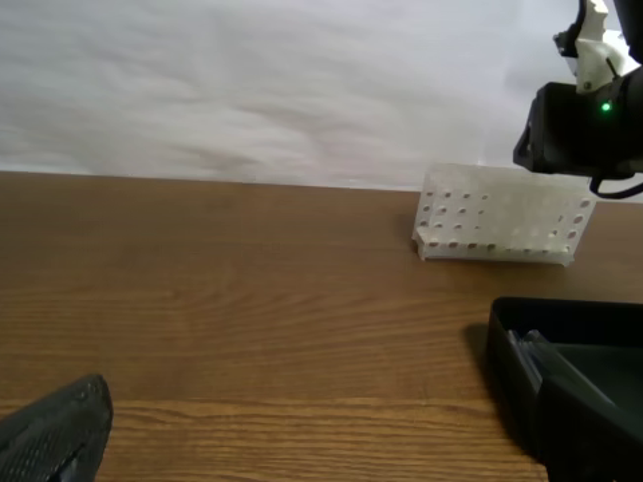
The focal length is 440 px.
The length of the perforated white rack at pixel column 507, row 220 is about 0.19 meters.
Measured across, the perforated white rack at pixel column 507, row 220 comes to 0.10 meters.
